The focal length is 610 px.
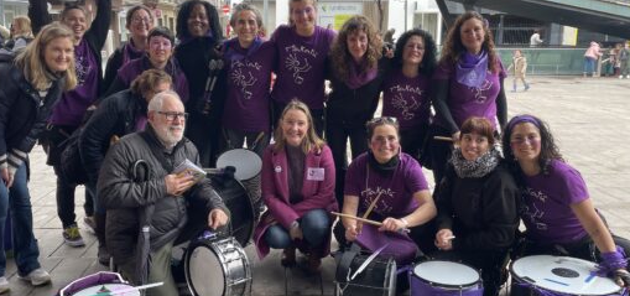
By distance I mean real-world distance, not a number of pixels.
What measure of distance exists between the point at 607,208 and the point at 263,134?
134 inches

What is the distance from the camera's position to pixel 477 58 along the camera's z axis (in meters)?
4.32

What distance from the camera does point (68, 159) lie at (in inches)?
157

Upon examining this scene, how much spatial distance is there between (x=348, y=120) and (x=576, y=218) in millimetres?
1790

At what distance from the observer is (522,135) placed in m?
3.37

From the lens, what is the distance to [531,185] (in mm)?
3474

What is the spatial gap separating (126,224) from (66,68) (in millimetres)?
983

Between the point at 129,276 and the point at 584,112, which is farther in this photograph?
the point at 584,112

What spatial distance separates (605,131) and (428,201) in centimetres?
764

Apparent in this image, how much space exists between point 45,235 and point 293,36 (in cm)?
258

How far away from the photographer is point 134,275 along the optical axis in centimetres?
344

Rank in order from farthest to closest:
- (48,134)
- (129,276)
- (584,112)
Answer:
(584,112), (48,134), (129,276)

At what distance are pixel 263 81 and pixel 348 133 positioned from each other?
2.54 feet

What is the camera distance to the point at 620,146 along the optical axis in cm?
894

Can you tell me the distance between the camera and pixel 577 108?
13.2 meters

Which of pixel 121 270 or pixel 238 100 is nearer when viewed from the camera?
pixel 121 270

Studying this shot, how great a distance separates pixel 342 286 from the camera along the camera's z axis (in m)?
3.41

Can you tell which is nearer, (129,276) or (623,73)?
(129,276)

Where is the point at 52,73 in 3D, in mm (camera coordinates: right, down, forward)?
(-1523, -432, 3447)

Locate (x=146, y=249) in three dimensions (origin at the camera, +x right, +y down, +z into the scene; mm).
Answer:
(-924, 557, 3275)

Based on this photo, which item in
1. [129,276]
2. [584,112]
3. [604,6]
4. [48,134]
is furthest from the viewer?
[604,6]

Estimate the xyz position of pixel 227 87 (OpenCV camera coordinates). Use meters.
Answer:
(-0.70, -0.48, 4.81)

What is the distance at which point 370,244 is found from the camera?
366 cm
